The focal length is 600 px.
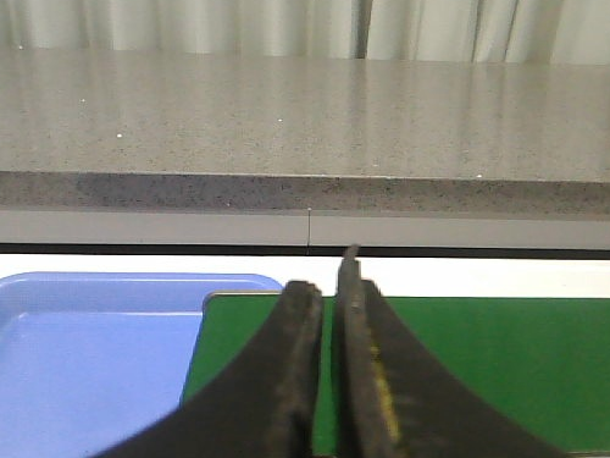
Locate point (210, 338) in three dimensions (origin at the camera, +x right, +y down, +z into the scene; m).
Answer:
(-0.064, 0.074, 0.419)

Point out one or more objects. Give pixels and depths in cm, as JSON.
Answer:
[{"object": "blue tray", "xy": [51, 365], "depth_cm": 49.1}, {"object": "belt", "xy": [526, 365], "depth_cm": 39.4}]

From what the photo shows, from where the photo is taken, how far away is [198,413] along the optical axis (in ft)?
0.24

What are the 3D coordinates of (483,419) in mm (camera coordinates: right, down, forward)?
(21, 22, 71)

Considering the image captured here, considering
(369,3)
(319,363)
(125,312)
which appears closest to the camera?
(319,363)

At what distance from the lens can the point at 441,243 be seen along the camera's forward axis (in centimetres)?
64.2

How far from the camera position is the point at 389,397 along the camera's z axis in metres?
0.08

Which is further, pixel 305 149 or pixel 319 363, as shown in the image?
pixel 305 149

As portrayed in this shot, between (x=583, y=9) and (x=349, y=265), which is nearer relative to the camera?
(x=349, y=265)

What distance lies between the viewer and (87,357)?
50.0 cm

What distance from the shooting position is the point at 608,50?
1.14m

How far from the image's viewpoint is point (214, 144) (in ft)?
2.25

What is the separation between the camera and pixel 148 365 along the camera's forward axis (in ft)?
1.61

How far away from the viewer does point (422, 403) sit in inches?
2.92

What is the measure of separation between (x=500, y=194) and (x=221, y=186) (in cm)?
28.8

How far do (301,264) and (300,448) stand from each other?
0.56m

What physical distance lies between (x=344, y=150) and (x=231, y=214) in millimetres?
152

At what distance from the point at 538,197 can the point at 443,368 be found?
0.57 meters
